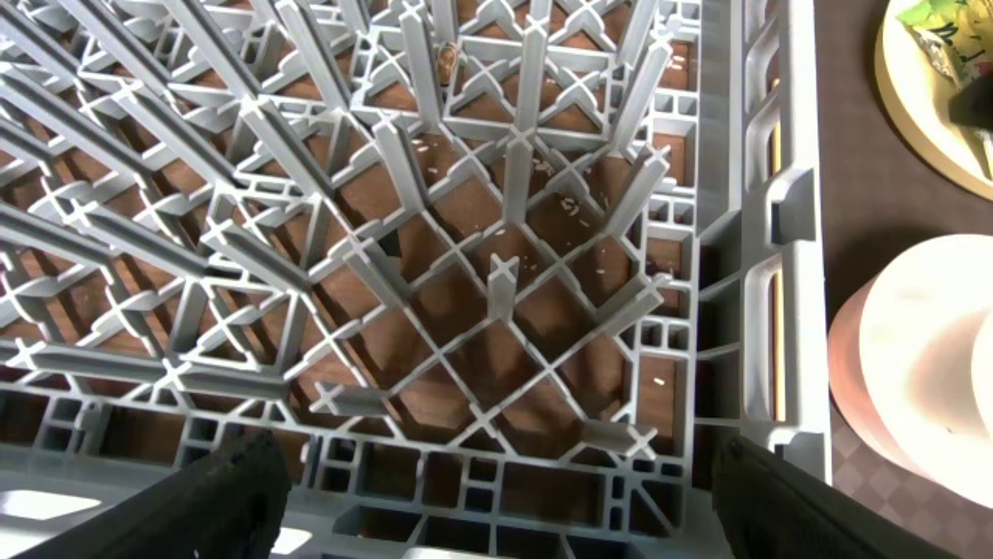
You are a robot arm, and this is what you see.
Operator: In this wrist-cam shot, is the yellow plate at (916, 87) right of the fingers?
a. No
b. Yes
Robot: b
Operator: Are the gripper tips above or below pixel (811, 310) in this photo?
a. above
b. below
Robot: b
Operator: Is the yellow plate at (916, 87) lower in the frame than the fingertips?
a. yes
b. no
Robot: b
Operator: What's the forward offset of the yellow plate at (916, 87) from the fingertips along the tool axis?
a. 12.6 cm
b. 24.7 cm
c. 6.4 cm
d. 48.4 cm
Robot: b
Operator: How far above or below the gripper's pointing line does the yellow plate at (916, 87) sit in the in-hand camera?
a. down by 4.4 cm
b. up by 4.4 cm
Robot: b
